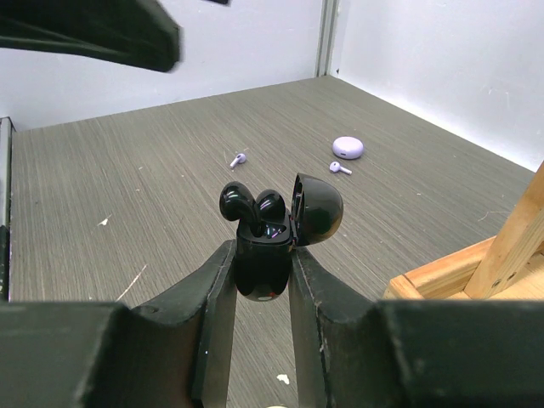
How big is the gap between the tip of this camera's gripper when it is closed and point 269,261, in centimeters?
3.7

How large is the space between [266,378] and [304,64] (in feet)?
2.562

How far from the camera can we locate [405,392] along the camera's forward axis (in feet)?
0.100

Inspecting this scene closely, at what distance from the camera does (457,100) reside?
2.017 ft

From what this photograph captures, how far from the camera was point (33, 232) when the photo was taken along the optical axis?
1.265 feet

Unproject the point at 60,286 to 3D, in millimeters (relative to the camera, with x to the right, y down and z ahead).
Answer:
(-205, 78, 328)

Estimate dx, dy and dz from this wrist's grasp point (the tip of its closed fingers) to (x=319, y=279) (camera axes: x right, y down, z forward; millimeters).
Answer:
(17, 3, -52)

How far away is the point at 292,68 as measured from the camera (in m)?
0.841

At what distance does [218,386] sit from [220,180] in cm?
39.8

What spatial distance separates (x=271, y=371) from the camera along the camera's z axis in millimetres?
269

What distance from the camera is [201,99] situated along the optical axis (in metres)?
0.707

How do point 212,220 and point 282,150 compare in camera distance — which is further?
point 282,150

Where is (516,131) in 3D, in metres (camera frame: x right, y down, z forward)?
(0.412, -0.127, 0.546)

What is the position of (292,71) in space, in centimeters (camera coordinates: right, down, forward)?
(6.4, -34.6, 84.7)

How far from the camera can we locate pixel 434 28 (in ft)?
2.011

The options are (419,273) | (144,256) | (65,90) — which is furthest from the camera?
(65,90)

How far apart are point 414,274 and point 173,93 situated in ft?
2.060

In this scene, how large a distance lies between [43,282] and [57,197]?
148mm

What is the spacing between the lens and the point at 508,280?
1.054ft

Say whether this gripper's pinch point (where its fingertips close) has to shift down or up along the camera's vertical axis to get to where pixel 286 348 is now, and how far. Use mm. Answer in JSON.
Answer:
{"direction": "down", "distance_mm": 102}

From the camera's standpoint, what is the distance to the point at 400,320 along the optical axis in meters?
0.033

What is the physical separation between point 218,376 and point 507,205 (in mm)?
492

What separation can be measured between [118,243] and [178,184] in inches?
4.89

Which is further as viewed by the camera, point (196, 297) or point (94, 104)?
point (94, 104)

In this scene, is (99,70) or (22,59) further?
(99,70)

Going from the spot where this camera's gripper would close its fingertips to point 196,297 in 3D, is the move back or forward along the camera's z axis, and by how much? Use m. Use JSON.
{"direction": "back", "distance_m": 0.066}

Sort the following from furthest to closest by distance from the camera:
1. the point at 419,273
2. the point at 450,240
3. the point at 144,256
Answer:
the point at 450,240 > the point at 144,256 > the point at 419,273
